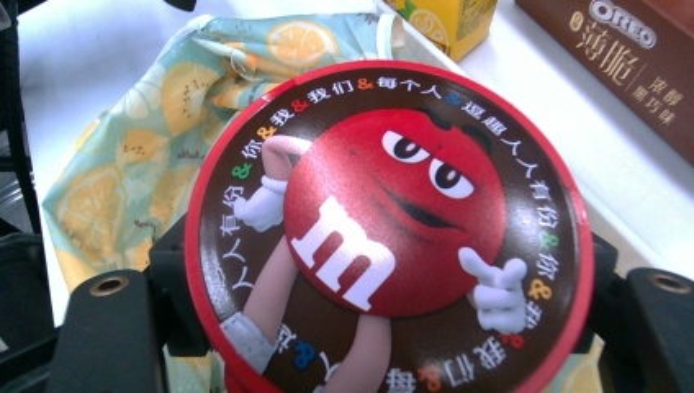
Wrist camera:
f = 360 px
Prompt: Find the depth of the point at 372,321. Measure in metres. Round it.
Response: 0.06m

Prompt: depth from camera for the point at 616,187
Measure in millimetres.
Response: 190mm

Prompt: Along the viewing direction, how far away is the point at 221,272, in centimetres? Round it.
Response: 6cm

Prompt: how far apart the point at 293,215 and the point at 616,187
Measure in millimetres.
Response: 198mm

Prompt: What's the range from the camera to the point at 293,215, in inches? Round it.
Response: 3in

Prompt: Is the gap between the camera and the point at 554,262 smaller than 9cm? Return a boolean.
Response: true

